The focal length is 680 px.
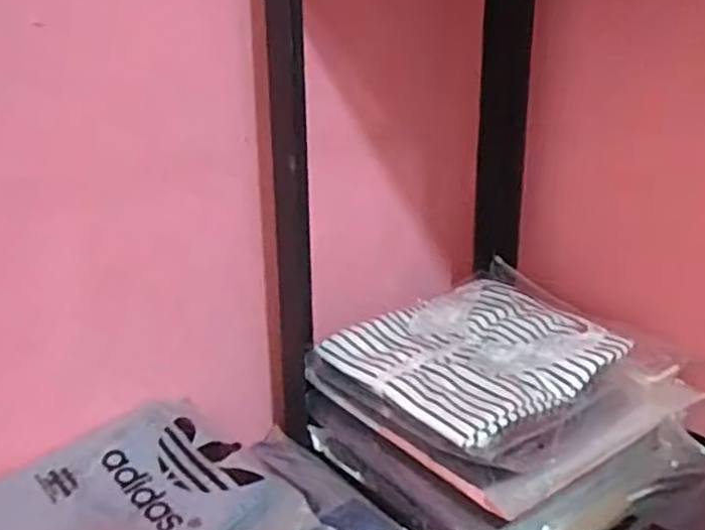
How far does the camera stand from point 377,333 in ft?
2.852

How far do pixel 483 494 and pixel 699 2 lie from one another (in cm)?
66.1

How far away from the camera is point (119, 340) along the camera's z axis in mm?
831

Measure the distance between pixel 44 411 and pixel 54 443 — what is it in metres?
0.051

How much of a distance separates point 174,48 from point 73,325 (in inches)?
14.87

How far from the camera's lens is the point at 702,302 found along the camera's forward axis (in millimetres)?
968

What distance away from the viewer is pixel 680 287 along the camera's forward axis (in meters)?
0.970

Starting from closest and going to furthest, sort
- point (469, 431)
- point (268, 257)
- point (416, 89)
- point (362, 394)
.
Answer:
point (469, 431) < point (362, 394) < point (268, 257) < point (416, 89)

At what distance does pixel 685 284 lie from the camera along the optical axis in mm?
966

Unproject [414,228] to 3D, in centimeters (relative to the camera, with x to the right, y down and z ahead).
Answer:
(9.6, -5.7, 106.0)

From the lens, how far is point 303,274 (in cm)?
83.1

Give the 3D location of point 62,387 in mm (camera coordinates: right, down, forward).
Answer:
(-333, 141, 767)

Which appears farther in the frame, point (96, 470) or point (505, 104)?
point (505, 104)

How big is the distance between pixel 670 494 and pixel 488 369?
234 millimetres

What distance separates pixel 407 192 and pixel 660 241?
1.195 ft

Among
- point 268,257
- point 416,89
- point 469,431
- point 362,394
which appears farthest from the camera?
point 416,89

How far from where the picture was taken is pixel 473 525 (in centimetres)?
67.5

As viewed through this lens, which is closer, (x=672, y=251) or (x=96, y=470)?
(x=96, y=470)

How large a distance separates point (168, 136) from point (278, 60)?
9.19 inches

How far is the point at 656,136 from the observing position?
935 millimetres

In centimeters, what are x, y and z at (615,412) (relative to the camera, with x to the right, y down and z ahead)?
(30.5, 17.1, 80.8)

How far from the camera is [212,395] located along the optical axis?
3.269 feet

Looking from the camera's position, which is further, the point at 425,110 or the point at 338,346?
the point at 425,110
